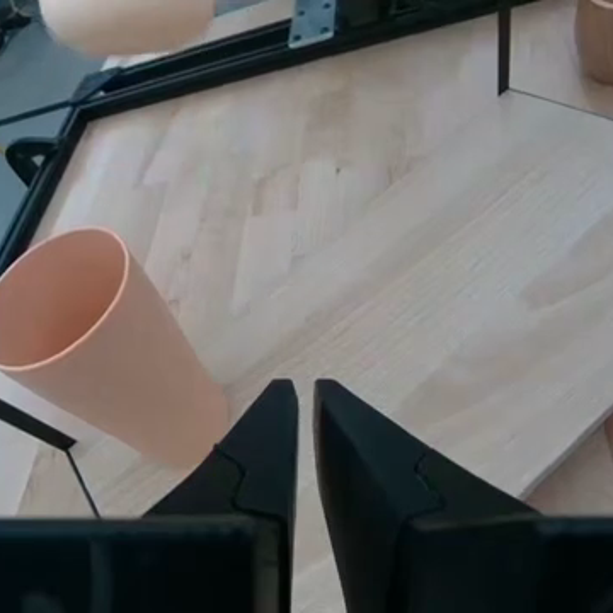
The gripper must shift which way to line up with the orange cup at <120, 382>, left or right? Left
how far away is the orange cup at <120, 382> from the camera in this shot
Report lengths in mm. 239 mm
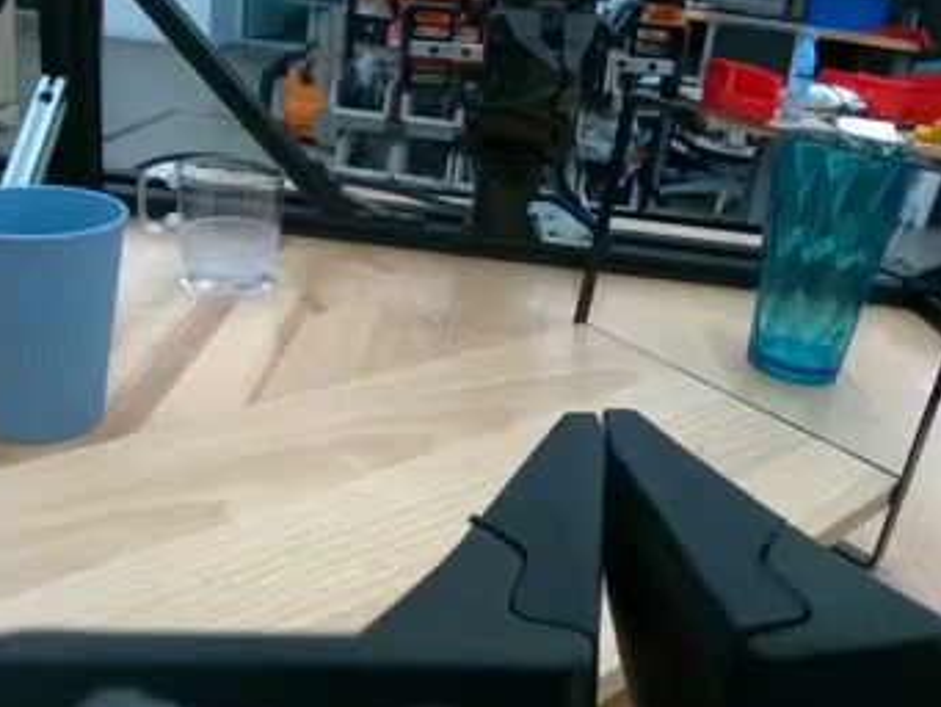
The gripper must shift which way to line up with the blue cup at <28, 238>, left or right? Left
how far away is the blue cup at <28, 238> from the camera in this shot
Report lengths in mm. 370 mm
